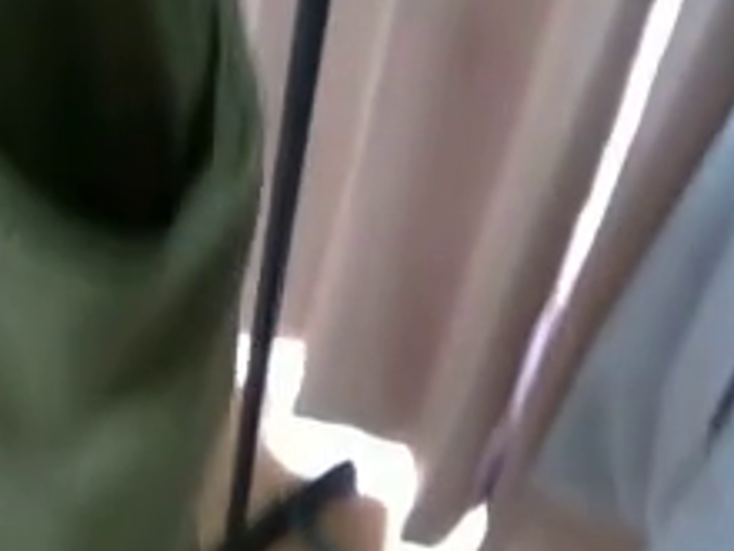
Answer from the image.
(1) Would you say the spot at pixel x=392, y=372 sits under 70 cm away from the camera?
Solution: No
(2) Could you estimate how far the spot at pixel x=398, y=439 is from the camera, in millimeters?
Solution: 1247 mm
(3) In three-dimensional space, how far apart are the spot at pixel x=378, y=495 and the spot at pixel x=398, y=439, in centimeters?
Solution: 7.2 cm
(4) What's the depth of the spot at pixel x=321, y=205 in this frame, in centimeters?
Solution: 113.5 cm
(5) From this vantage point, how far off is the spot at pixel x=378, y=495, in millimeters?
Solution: 1259 mm
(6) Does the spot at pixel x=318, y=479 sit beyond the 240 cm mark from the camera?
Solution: No
